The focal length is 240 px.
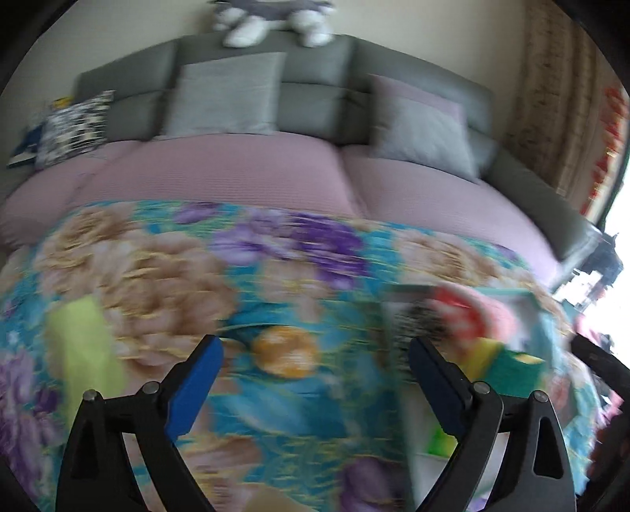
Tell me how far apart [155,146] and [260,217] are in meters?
0.53

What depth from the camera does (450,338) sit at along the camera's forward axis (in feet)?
0.62

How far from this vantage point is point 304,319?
236mm

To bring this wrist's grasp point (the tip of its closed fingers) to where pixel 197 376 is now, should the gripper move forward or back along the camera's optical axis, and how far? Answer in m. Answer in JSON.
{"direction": "back", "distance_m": 0.049}

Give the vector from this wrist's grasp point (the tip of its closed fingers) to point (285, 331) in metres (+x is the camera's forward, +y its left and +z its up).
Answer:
(0.075, 0.025, -0.018)

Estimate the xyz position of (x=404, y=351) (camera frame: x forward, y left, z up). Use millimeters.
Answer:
(195, -80, -71)

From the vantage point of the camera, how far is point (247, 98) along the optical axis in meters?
0.61

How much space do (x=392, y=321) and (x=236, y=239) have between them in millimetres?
213

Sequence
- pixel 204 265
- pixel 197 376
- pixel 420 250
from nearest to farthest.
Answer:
1. pixel 197 376
2. pixel 204 265
3. pixel 420 250

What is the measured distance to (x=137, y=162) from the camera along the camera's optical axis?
465mm

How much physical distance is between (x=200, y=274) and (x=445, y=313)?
258 mm

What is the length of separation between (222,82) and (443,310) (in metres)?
0.88

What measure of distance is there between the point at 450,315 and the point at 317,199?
0.32m

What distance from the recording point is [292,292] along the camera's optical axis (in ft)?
0.84

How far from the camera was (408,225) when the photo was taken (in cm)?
40.1

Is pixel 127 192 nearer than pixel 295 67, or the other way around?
pixel 127 192

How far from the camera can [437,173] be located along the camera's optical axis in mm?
643

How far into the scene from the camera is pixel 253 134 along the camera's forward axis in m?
0.64

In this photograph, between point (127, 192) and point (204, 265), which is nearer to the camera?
point (204, 265)

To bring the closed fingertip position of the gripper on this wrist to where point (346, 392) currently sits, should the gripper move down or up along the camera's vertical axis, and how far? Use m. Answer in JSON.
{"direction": "down", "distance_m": 0.070}

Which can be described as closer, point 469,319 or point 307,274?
point 469,319

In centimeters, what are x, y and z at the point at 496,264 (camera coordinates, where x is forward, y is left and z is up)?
(35.8, -34.1, 1.3)

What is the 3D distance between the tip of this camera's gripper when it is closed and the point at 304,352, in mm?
71

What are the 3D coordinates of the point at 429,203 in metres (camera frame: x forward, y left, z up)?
(0.487, -0.261, 0.153)

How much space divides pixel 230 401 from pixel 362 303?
168 mm

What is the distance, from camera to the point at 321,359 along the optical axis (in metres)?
0.21

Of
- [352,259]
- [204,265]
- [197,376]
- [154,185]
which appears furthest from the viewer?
[154,185]
